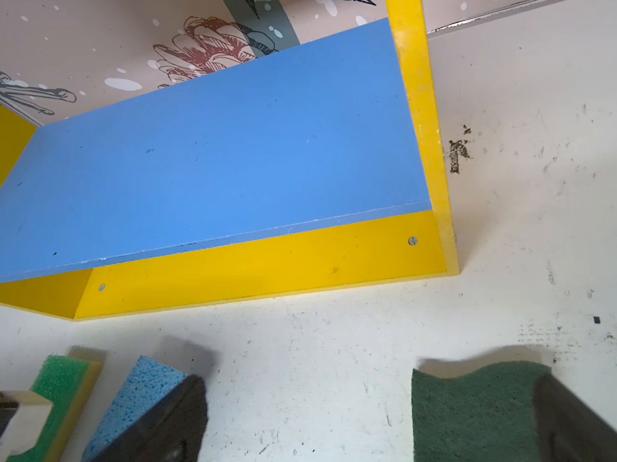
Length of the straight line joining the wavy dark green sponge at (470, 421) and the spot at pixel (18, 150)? 0.572 m
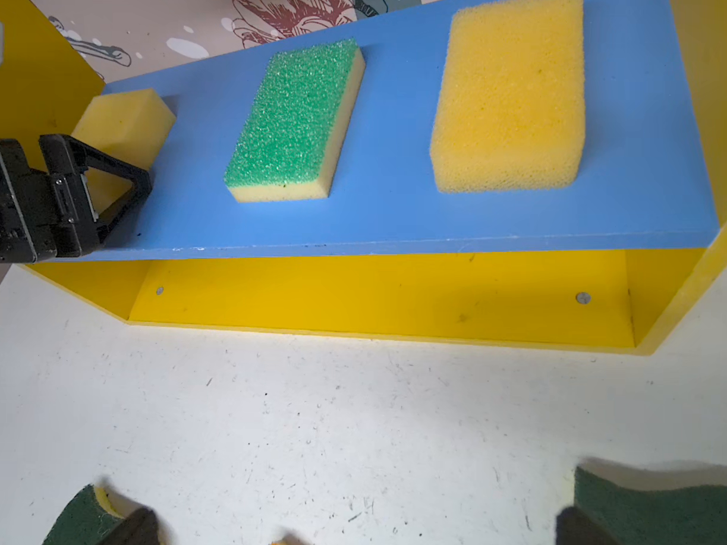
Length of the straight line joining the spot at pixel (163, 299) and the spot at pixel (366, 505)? 0.304 m
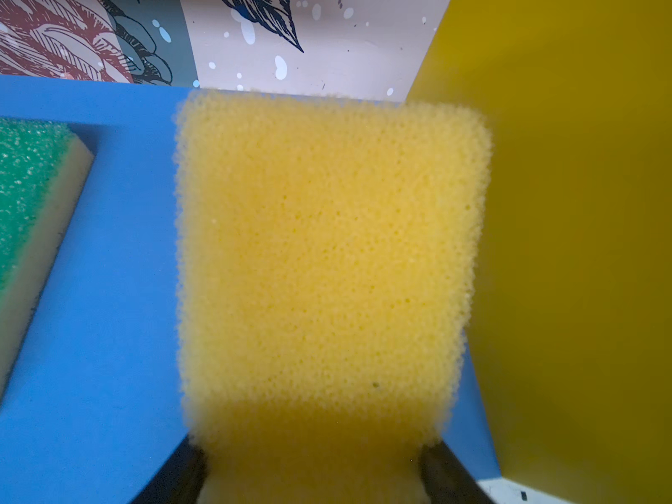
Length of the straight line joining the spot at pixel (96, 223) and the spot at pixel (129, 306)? 0.044 m
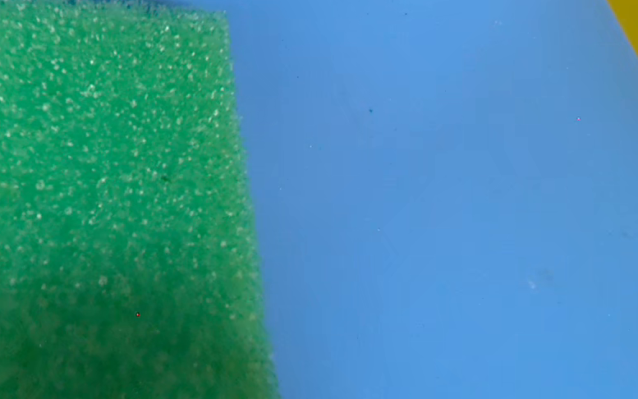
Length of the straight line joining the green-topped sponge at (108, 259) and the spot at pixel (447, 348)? 0.097 m
